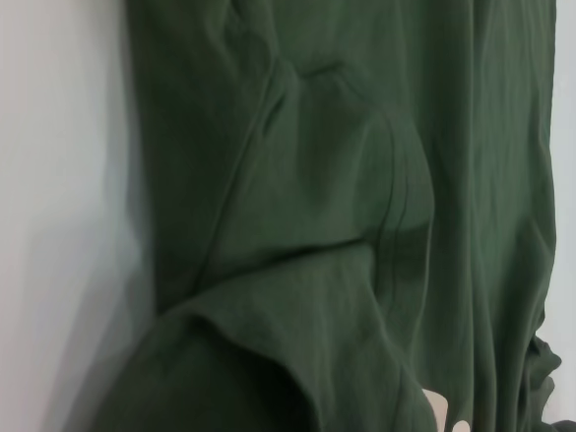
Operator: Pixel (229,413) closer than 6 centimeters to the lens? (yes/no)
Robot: no
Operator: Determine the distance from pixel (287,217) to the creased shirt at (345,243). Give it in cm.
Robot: 4.3 centimeters
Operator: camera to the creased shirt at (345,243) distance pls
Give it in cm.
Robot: 19.8 centimeters
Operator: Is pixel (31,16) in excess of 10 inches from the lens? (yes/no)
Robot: no
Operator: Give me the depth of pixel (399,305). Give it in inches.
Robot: 8.6 inches
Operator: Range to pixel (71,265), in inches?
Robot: 5.0 inches
